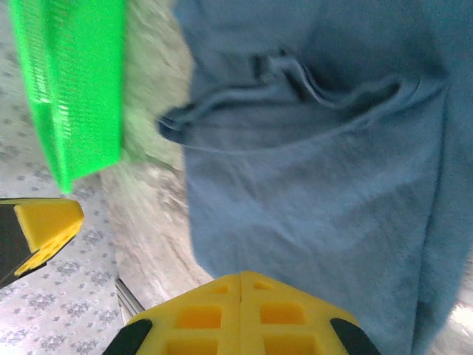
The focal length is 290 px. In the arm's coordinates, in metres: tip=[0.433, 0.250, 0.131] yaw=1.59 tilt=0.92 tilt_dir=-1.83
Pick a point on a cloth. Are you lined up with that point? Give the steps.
Cloth: pixel (324, 129)
Going straight down, the gripper lands at: (383, 216)
Gap right in the picture ~ -0.030 m
Gap up in the picture ~ 0.046 m
Picture right, in the arm's axes = (cos(yaw), sin(yaw)) = (cos(1.59), sin(1.59)) = (-0.019, 1.000)
Picture up, in the arm's axes = (-sin(yaw), cos(yaw)) = (-1.000, -0.019)
Move = gap right * picture right + gap up * picture up = -0.030 * (-0.019, 1.000) + 0.046 * (-1.000, -0.019) = (-0.045, -0.031) m
New position = tip + move = (0.433, 0.250) + (-0.045, -0.031) = (0.388, 0.219) m
Distance to move = sqrt((-0.045)**2 + (-0.031)**2) = 0.055 m
Lined up (within 0.02 m)? 0.055 >= 0.02, so no
